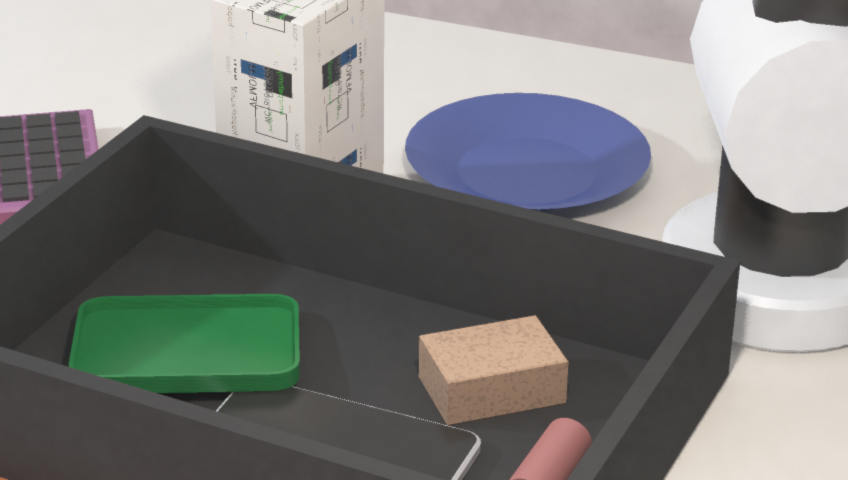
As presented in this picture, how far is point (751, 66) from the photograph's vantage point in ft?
3.690

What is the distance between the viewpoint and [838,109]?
3.708 feet

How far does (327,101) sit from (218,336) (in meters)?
0.160

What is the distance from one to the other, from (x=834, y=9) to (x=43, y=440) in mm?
474

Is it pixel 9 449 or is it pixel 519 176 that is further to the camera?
pixel 519 176

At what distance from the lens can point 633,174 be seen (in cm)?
134.2

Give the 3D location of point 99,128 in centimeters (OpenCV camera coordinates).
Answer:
(-22.1, -7.6, 142.5)

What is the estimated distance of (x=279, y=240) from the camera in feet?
4.133

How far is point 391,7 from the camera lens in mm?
1674

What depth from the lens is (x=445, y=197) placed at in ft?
3.912

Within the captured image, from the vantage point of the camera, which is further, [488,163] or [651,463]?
[488,163]

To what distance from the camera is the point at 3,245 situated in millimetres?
1147

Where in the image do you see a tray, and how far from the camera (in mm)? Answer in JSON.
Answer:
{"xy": [190, 342], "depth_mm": 1175}

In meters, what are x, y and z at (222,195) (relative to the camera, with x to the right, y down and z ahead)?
(-0.122, -0.027, 1.263)

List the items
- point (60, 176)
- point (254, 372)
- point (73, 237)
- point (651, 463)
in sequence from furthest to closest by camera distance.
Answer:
point (60, 176)
point (73, 237)
point (254, 372)
point (651, 463)

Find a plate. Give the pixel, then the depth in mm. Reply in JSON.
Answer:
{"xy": [528, 150], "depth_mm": 1398}

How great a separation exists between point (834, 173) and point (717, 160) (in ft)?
0.818

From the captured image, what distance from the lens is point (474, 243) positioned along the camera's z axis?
1197mm

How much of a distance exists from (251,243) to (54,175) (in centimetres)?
14.8
